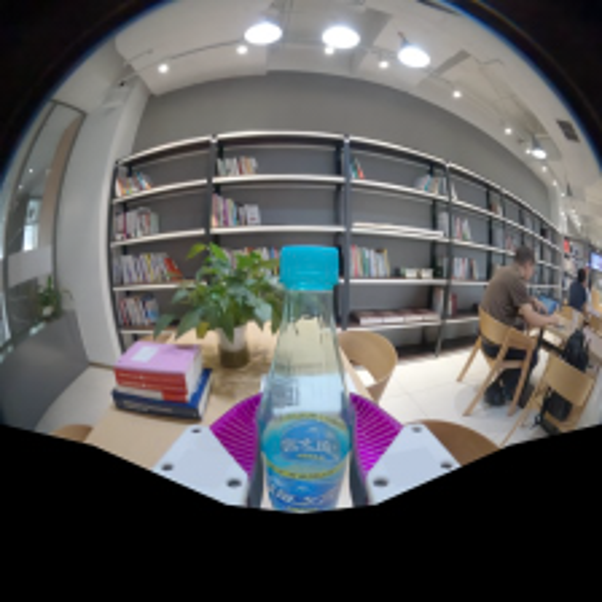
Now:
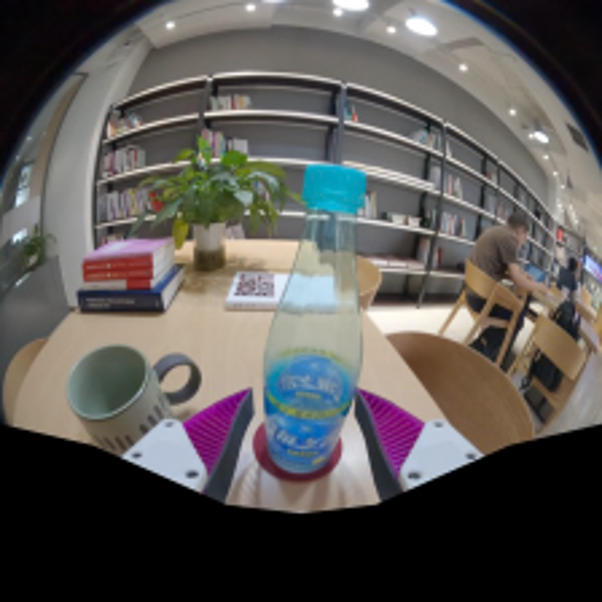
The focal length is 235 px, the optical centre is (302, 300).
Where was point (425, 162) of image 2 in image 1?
[433, 208]
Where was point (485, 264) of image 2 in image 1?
[497, 311]
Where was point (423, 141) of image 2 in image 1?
[428, 187]
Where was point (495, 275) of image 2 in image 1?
[508, 319]
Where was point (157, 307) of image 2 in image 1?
[194, 417]
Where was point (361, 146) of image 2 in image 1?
[369, 203]
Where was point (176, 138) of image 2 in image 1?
[187, 203]
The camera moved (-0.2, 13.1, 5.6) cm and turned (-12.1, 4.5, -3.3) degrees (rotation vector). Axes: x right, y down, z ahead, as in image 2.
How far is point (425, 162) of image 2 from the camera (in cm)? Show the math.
In image 1: (433, 208)
Lens distortion: too large to triangulate
Depth: about 189.5 cm
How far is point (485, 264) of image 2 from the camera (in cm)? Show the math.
In image 1: (497, 311)
Lens distortion: too large to triangulate
Depth: about 120.7 cm
